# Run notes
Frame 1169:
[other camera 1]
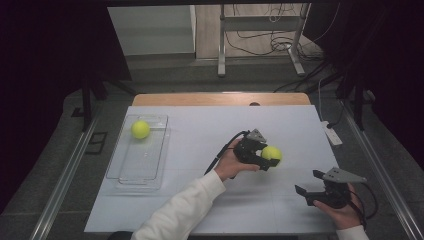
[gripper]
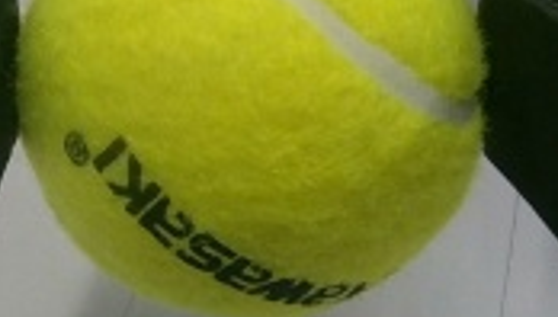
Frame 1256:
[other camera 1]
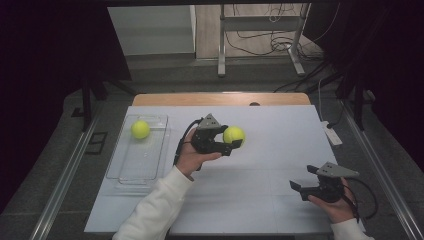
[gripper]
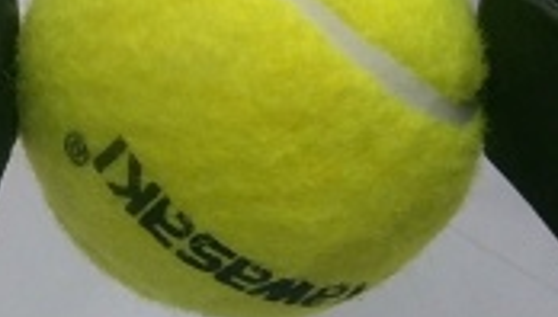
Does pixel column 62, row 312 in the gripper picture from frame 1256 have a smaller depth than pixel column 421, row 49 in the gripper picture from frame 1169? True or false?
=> false
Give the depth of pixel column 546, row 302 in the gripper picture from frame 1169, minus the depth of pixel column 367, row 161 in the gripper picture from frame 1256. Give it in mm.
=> 122 mm
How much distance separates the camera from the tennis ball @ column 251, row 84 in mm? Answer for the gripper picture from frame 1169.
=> 82 mm
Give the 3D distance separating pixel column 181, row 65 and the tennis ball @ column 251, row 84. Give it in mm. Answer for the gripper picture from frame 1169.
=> 9 mm
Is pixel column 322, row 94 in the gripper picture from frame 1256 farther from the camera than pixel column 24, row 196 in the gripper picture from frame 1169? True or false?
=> false
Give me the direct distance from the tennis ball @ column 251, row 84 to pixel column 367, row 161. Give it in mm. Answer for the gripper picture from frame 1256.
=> 18 mm
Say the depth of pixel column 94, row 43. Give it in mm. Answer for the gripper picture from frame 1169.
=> 86 mm
